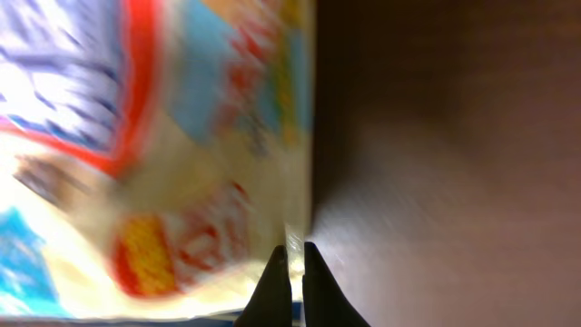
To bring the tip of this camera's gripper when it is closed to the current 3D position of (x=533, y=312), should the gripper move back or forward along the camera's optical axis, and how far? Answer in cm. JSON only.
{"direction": "forward", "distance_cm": 1.9}

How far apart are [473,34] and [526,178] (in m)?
0.051

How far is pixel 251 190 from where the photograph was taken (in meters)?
0.095

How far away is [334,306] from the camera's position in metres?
0.058

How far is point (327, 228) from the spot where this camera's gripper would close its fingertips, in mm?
20

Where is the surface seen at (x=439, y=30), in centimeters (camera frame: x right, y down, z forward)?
(4.2, -3.6, 8.0)

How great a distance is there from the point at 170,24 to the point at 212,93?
2.1 cm

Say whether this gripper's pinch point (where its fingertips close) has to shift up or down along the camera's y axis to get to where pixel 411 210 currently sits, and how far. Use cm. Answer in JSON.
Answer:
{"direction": "up", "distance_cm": 1.9}

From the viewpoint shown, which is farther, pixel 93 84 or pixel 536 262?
pixel 536 262

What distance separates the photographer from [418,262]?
0.107 m

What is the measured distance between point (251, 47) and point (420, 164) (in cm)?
6.3

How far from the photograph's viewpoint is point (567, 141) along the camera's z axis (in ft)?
0.296

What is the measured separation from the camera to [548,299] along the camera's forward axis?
0.112m

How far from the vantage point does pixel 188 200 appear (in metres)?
0.096

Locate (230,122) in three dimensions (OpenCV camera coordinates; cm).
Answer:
(-1.7, -1.2, 8.8)

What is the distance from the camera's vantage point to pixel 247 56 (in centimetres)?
8.2

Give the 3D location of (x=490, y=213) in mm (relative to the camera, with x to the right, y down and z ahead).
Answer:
(69, 18, 100)

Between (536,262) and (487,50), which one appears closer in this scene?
(487,50)

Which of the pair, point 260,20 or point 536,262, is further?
point 536,262

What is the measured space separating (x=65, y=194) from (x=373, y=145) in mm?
101

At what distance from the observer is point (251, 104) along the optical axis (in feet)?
0.282

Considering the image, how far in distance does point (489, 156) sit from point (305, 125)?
60 mm

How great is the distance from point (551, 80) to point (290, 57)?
7.5cm

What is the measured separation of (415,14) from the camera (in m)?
0.079

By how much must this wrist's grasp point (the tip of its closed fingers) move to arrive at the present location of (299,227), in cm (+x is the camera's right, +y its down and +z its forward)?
(0.4, -1.3, 0.6)
